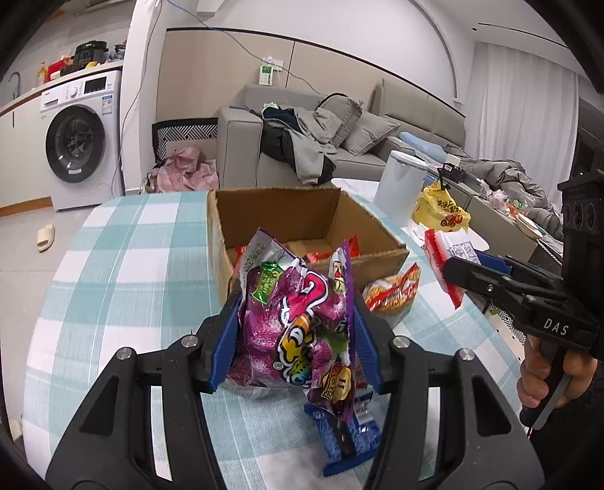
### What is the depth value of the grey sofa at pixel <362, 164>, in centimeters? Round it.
167

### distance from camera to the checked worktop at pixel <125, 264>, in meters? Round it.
0.30

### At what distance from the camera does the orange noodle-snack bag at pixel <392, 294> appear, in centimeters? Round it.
24

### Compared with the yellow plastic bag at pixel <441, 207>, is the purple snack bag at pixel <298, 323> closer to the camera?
yes

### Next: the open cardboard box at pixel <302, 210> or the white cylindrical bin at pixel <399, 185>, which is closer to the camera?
open cardboard box

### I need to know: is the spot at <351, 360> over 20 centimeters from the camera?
no

